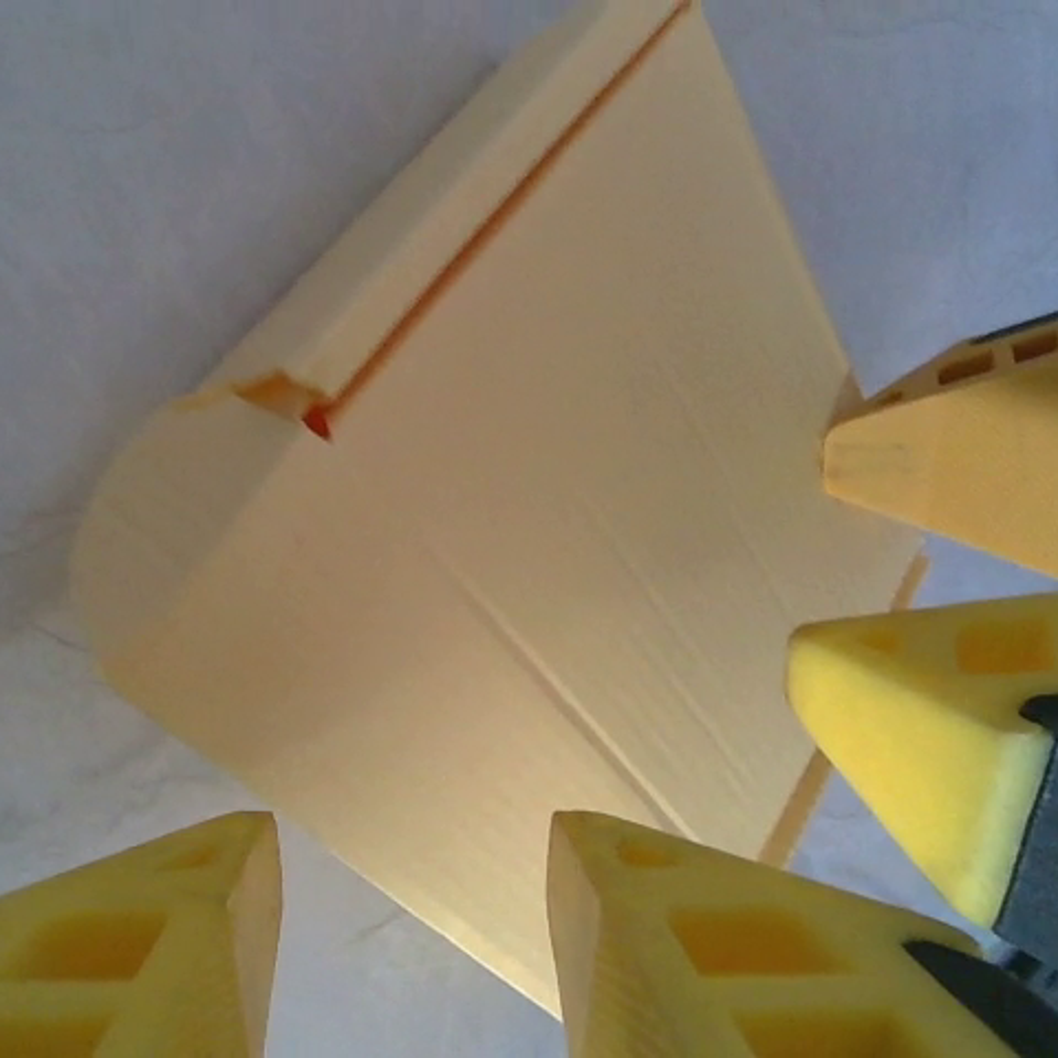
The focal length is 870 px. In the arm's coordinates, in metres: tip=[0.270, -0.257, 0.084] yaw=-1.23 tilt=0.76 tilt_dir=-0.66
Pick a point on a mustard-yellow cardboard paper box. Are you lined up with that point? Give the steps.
Mustard-yellow cardboard paper box: at (499, 605)
Spot straight below the gripper: (289, 791)
Error right in the image ≈ 0.034 m
Error up in the image ≈ 0.021 m
Image right, in the arm's axes = (cos(yaw), sin(yaw)) = (cos(-1.23), sin(-1.23)) = (0.334, -0.942)
Image up, in the arm's axes = (-sin(yaw), cos(yaw)) = (0.942, 0.334)
Move = error right * image right + error up * image up = 0.034 * (0.334, -0.942) + 0.021 * (0.942, 0.334) = (0.031, -0.025) m
New position = tip + move = (0.270, -0.257) + (0.031, -0.025) = (0.301, -0.282) m
Distance to move = sqrt(0.031^2 + (-0.025)^2) = 0.040 m
Lined up (within 0.02 m)? 0.040 >= 0.02, so no
